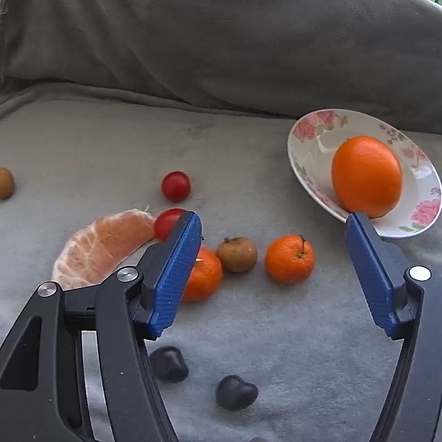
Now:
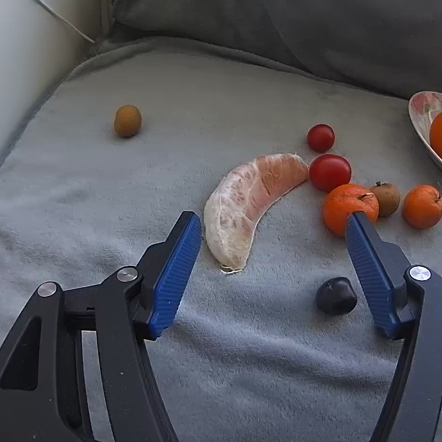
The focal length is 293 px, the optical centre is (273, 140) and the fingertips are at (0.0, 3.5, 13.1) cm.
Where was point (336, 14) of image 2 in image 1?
[201, 40]
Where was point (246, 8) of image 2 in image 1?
[111, 46]
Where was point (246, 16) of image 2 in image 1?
[113, 54]
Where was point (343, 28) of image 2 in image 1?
[211, 53]
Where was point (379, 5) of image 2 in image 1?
[245, 23]
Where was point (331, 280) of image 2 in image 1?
[157, 350]
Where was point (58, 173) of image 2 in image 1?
out of view
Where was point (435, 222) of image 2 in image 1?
[304, 277]
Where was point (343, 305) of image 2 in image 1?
[171, 376]
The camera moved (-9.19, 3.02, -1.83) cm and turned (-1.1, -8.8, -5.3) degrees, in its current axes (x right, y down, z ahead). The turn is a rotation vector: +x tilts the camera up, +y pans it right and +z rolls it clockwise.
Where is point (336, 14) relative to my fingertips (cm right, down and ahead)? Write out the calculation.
Match in image 1: (201, 40)
Lens distortion: too large to triangulate
Depth by eye ≈ 30.5 cm
Right of the camera ≈ 7.1 cm
Down from the camera ≈ -14.3 cm
Offset = (right, down, depth) - fingertips = (7.1, -14.3, 30.5) - (0.0, 3.5, 13.1) = (7.1, -17.8, 17.4) cm
Between the fingers? no
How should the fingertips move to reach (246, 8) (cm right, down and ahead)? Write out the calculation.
Match in image 1: (111, 46)
Lens distortion: too large to triangulate
Depth by eye ≈ 31.1 cm
Right of the camera ≈ -3.2 cm
Down from the camera ≈ -15.3 cm
Offset = (right, down, depth) - fingertips = (-3.2, -15.3, 31.1) - (0.0, 3.5, 13.1) = (-3.2, -18.8, 18.0) cm
Between the fingers? no
